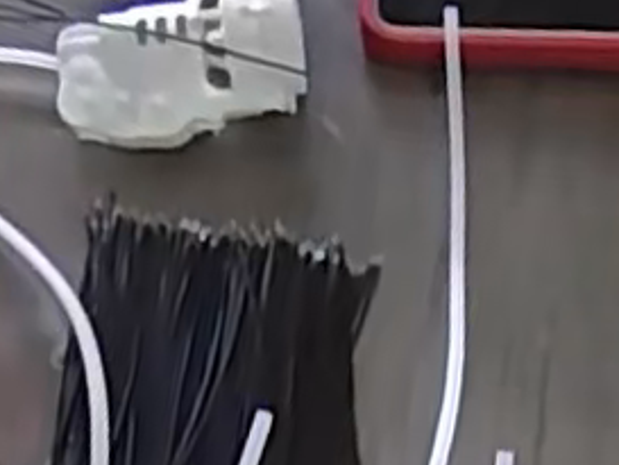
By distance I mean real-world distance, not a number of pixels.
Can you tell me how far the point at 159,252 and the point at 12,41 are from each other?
0.079 m

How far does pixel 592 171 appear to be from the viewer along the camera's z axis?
39.6 cm

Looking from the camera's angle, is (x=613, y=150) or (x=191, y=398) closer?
(x=191, y=398)

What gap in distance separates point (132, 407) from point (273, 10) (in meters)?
0.112

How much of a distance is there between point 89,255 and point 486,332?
0.109m

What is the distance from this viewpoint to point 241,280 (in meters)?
0.369

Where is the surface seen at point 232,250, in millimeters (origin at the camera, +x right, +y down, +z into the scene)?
(-21, 5, 377)

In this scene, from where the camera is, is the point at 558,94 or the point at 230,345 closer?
the point at 230,345

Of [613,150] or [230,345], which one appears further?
[613,150]

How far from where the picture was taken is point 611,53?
0.406m

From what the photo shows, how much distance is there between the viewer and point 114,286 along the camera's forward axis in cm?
37.2

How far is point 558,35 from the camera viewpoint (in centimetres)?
40.2

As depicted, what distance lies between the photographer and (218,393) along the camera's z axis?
357mm

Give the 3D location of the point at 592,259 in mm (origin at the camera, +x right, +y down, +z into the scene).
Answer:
(79, 8, 382)

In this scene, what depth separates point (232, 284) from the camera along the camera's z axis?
0.369 meters

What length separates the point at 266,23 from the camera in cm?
37.5

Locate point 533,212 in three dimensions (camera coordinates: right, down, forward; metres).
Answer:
(0.064, -0.006, 0.391)

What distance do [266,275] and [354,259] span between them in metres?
0.026

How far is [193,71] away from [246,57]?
1.6 centimetres

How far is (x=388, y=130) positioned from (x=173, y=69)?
0.066 m

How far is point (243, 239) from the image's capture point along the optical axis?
1.235 feet
